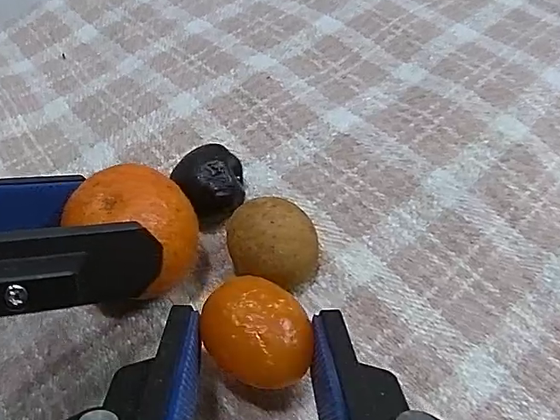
### Would a 10 millimetres slot accommodate the smaller tangerine at (256, 331) widthwise? Write 1 for yes and 0 for no.
0

### the smaller tangerine at (256, 331) or the brown kiwi-like fruit at (271, 235) nearer to camera
smaller tangerine

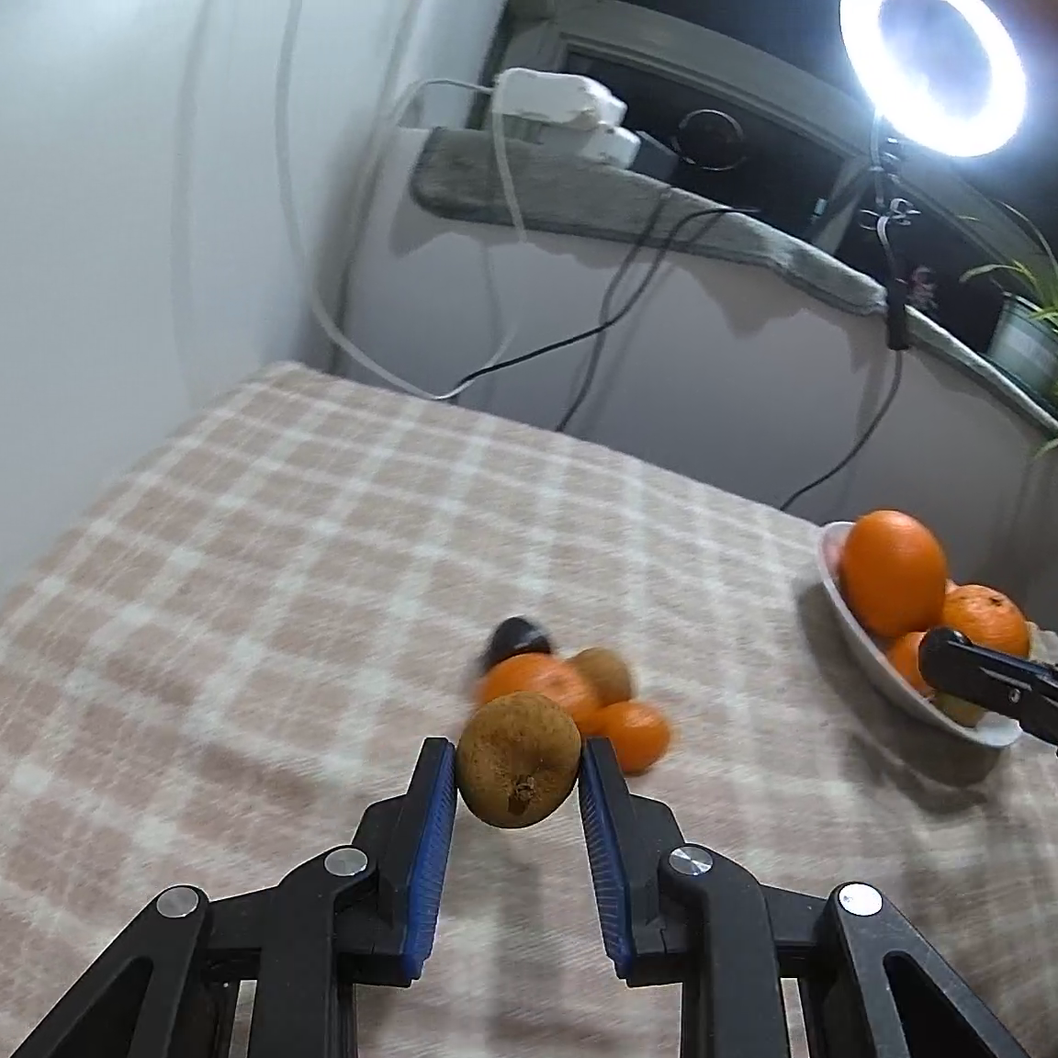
### Would a 60 millimetres slot accommodate the brown kiwi-like fruit at (521, 743) widthwise? Write 1 for yes and 0 for no.
1

### the brown kiwi-like fruit at (521, 743) or the plate at (996, 730) nearer to camera
brown kiwi-like fruit

